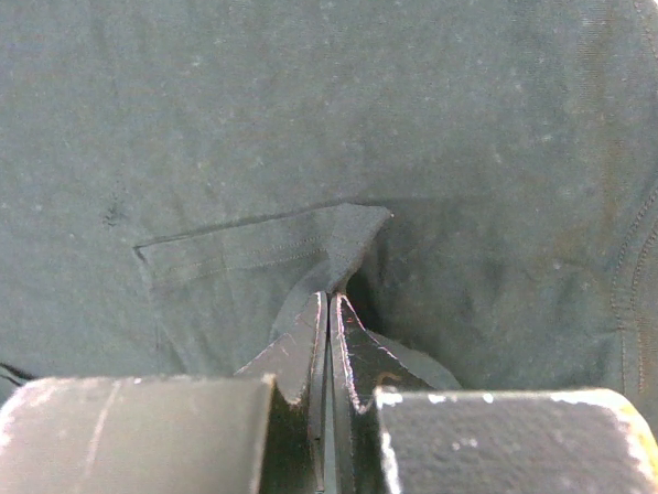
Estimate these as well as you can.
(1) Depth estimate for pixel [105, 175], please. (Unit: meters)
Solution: 0.232 m
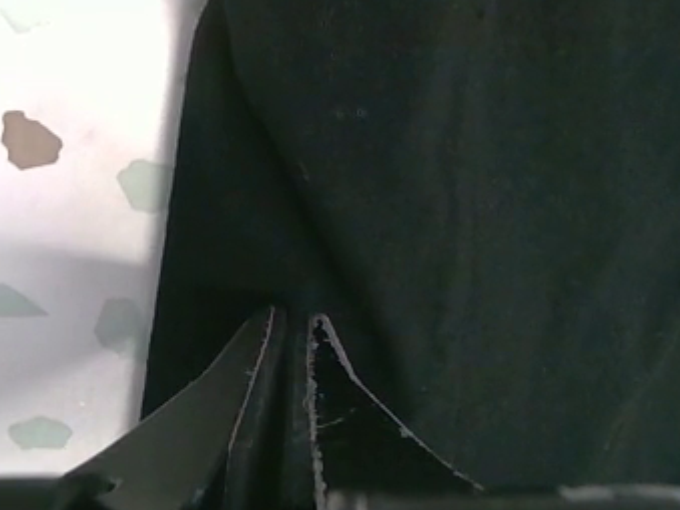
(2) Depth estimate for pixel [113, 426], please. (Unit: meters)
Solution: 0.157 m
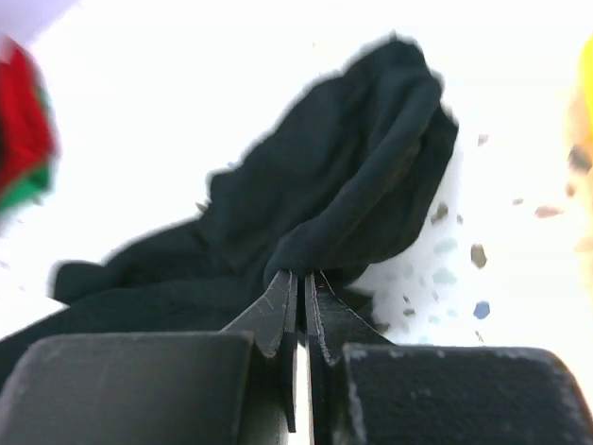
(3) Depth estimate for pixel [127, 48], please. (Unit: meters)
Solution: 0.491 m
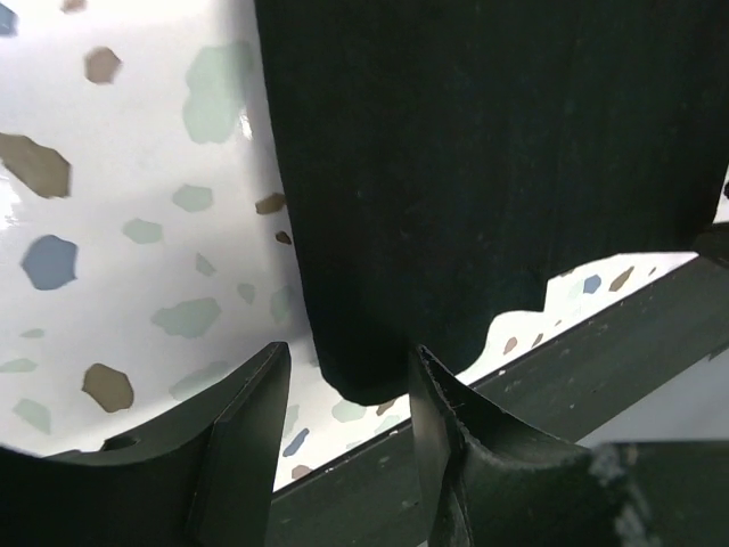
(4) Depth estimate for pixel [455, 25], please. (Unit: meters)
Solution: 0.131 m
